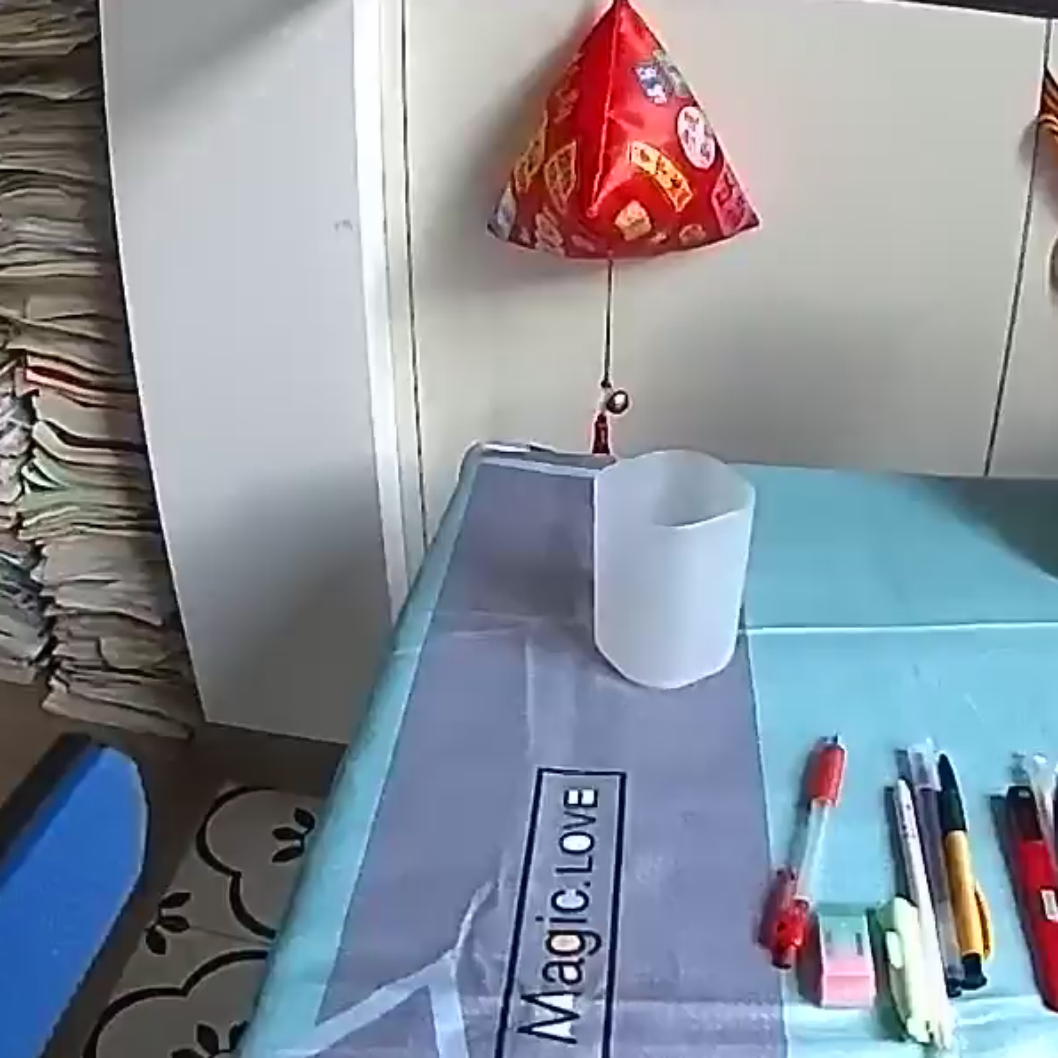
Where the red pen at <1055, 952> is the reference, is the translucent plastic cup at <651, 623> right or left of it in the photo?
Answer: left
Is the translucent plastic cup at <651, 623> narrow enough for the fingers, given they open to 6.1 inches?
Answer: yes
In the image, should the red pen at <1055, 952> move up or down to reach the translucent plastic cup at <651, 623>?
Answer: up
